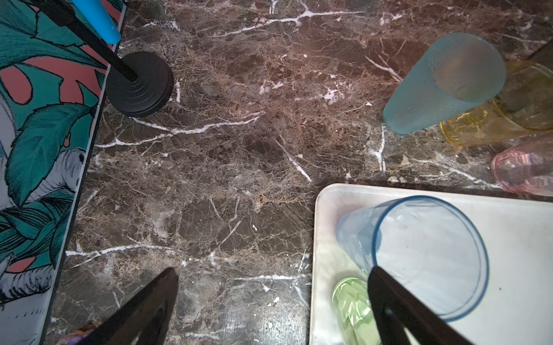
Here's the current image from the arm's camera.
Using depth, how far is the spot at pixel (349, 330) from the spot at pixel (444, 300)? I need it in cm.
15.2 centimetres.
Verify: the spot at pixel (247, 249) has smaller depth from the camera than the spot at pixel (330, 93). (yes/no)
Yes.
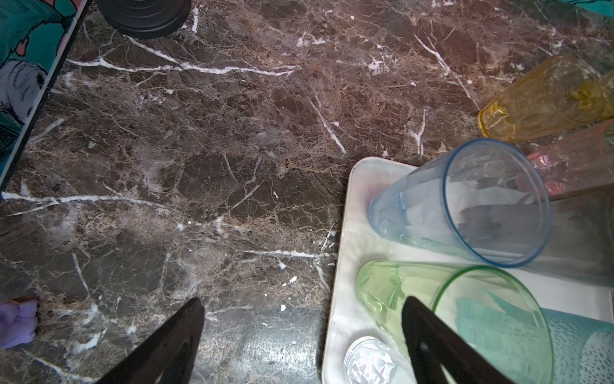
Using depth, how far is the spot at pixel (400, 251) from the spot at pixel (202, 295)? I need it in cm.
24.0 centimetres.
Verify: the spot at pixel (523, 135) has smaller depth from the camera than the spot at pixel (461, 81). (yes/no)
Yes.
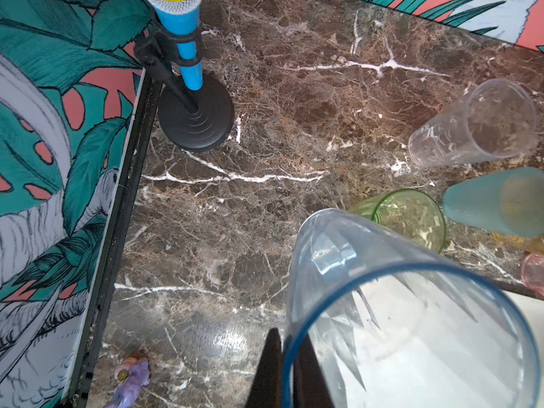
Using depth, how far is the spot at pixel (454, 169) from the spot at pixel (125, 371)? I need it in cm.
57.9 centimetres.
